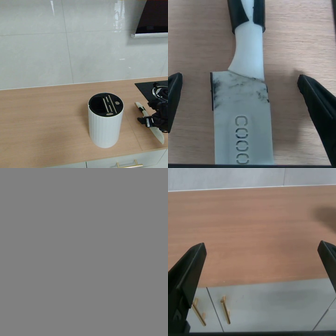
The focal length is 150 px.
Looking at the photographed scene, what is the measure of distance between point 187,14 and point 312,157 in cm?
17.5

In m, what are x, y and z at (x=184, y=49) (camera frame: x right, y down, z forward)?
(-0.064, -0.033, 0.138)

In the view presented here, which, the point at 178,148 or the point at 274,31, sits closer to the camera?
the point at 178,148

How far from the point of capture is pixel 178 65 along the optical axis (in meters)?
0.133

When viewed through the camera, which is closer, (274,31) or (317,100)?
(317,100)

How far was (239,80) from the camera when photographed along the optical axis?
124 mm

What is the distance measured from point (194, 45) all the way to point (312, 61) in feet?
0.372

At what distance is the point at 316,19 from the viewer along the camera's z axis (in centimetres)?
16.4

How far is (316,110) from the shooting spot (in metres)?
0.104

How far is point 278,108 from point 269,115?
0.018 meters

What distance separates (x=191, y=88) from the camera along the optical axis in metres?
0.131

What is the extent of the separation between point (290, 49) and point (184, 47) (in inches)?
4.00

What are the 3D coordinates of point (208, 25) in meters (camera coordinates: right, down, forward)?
(-0.043, -0.058, 0.147)

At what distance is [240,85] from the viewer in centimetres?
12.4

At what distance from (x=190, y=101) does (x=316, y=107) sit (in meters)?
0.098

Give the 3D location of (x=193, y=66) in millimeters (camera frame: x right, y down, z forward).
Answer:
(-55, -16, 135)

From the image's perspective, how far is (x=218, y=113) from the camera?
0.386 feet

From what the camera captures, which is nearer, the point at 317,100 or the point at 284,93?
the point at 317,100

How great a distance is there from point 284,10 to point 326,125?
0.120m

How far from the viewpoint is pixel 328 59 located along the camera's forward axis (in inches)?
6.16

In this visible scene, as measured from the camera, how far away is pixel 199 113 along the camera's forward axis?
5.02 inches
